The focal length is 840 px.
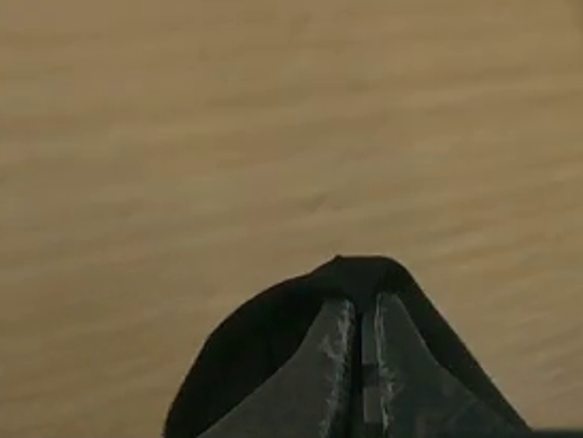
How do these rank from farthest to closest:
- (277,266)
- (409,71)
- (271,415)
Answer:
(409,71)
(277,266)
(271,415)

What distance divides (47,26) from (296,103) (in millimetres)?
142

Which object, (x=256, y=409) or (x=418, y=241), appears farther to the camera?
(x=418, y=241)

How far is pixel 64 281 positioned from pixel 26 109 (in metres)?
0.093

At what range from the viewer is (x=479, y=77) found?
1.748ft

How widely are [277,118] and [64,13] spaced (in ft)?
0.421

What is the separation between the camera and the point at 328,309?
13.5 cm

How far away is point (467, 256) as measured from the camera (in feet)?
1.638

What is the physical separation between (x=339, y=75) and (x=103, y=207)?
16.0cm

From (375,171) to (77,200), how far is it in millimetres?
169

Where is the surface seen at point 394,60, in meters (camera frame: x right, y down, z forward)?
(0.065, -0.099, 0.518)

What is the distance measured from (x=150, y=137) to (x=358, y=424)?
39.0 centimetres

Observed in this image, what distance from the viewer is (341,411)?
0.300 ft

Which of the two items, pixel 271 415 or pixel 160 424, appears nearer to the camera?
pixel 271 415

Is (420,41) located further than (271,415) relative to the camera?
Yes

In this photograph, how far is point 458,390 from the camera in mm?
96

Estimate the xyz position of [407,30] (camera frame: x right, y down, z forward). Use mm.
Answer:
(74, -120, 525)

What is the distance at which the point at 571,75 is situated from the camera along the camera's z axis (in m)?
0.554

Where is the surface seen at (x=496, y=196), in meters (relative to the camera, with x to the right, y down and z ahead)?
(0.129, -0.014, 0.515)

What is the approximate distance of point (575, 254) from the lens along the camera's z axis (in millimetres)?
521

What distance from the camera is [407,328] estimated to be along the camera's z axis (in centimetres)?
12.2

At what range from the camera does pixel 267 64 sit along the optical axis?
49.3cm

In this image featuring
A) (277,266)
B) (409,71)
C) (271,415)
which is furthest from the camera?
(409,71)
